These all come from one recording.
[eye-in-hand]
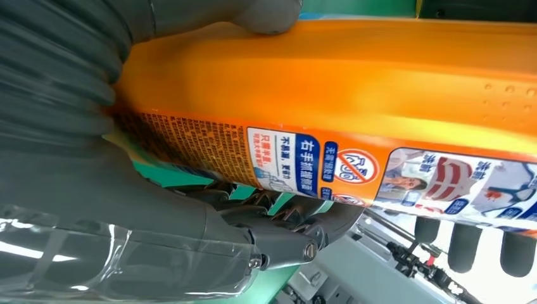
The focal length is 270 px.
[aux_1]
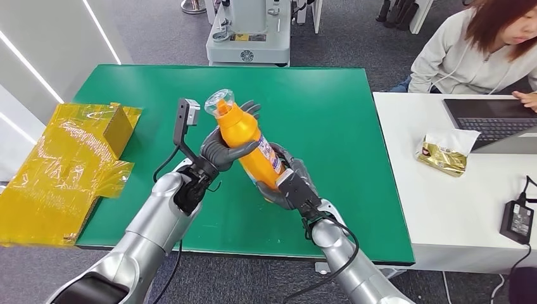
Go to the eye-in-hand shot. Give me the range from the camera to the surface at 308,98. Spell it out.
ninety-three millimetres

